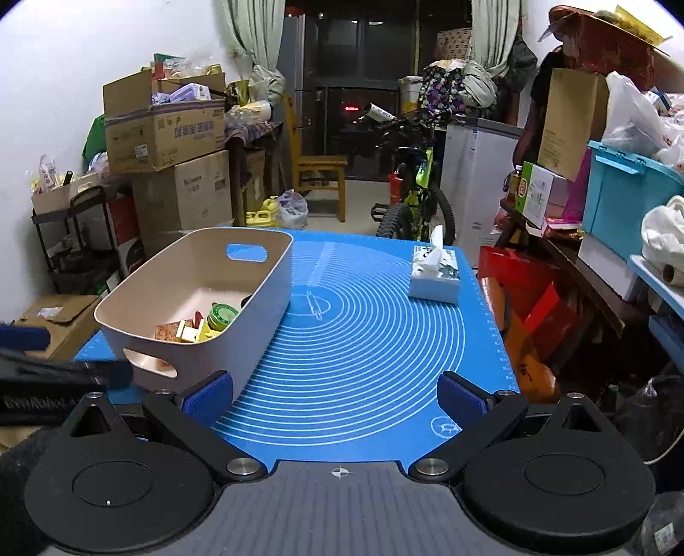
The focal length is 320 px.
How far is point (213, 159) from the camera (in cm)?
118.1
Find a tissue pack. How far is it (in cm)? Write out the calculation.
Pixel: (443, 284)
Opposite edges: (411, 271), (459, 277)
Size in the image = √((459 − 411)² + (277 − 271)²) = 48 px
True size ≈ 8.9 cm
Depth = focal length × true size ÷ size in the image = 320 × 8.9 ÷ 48 = 59.3 cm
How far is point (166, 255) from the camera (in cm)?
46.4
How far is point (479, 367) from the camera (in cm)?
43.4
